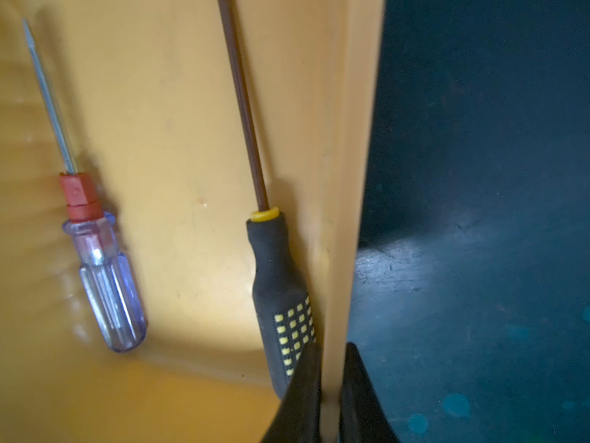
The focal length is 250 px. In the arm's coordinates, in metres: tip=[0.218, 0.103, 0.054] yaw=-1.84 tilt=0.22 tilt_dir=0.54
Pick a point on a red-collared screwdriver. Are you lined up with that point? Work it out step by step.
Red-collared screwdriver: at (93, 245)
Where the gripper would land: (331, 362)
Error right in the picture ≈ -0.138 m
Error up in the picture ≈ 0.020 m
Picture right, in the arm's axes = (cos(yaw), sin(yaw)) = (cos(-1.84), sin(-1.84)) = (-0.266, -0.964)
Picture up, in the arm's axes = (-sin(yaw), cos(yaw)) = (0.964, -0.266)
Move = error right × picture right + error up × picture up = -0.138 × (-0.266, -0.964) + 0.020 × (0.964, -0.266) = (0.056, 0.128) m
New position = tip + move = (0.218, 0.103) + (0.056, 0.128) = (0.274, 0.231) m
Distance to move = √(0.056² + 0.128²) = 0.140 m
Lined up (within 0.02 m)? 0.140 ≥ 0.02, so no
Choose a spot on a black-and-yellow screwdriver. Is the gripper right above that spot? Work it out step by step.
Black-and-yellow screwdriver: at (280, 291)
Where the gripper would land: (331, 362)
Error right in the picture ≈ -0.027 m
Error up in the picture ≈ 0.011 m
Picture right, in the arm's axes = (cos(yaw), sin(yaw)) = (cos(-1.84), sin(-1.84)) = (-0.266, -0.964)
Picture up, in the arm's axes = (-sin(yaw), cos(yaw)) = (0.964, -0.266)
Move = error right × picture right + error up × picture up = -0.027 × (-0.266, -0.964) + 0.011 × (0.964, -0.266) = (0.018, 0.023) m
New position = tip + move = (0.218, 0.103) + (0.018, 0.023) = (0.236, 0.126) m
Distance to move = √(0.018² + 0.023²) = 0.029 m
Lined up (within 0.02 m)? 0.029 ≥ 0.02, so no
